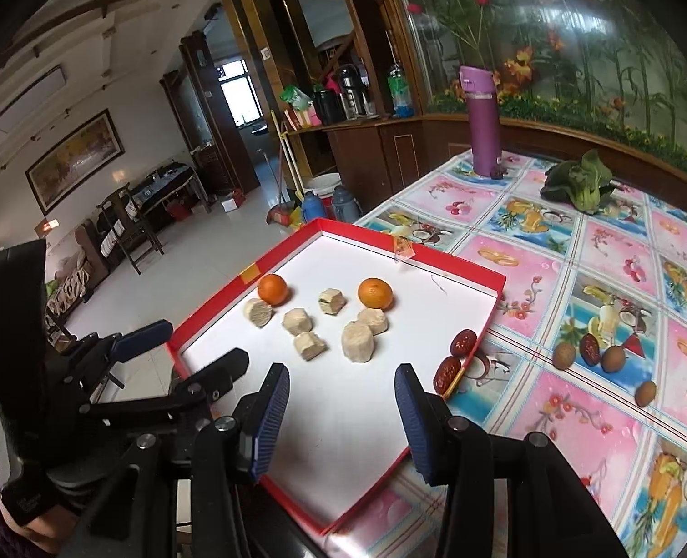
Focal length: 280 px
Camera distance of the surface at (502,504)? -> Roughly 110 mm.
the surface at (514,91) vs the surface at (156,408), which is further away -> The surface at (514,91), it's more distant.
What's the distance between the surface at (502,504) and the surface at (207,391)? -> About 186 mm apart.
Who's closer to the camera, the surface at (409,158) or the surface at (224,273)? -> The surface at (409,158) is in front.
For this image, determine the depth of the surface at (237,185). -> That's 3397 mm.
